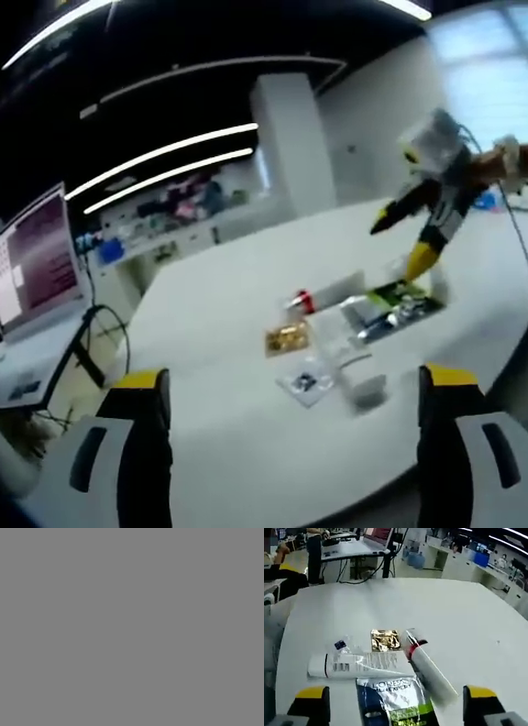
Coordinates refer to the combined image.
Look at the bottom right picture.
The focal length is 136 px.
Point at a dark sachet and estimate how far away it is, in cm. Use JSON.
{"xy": [398, 721], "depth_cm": 16.7}
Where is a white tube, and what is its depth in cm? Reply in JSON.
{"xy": [359, 664], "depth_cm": 21.2}
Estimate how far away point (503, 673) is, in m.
0.259
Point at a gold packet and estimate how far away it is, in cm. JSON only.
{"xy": [384, 639], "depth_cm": 29.9}
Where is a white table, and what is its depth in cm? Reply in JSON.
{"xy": [494, 640], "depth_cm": 35.5}
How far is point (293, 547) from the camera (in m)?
3.803
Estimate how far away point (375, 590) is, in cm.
47.5
